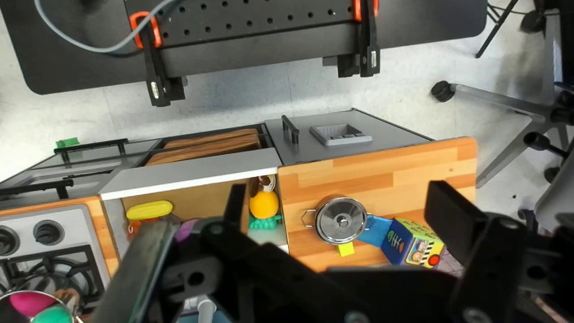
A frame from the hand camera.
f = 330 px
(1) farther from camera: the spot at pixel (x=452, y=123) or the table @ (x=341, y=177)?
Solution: spot at pixel (x=452, y=123)
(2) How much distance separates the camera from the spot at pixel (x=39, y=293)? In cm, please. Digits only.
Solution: 56.2
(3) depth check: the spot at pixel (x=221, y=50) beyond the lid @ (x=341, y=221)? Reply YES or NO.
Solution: NO.
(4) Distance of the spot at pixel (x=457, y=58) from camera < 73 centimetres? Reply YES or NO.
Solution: NO.
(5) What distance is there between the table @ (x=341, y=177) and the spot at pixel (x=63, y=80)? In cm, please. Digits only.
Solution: 46.5
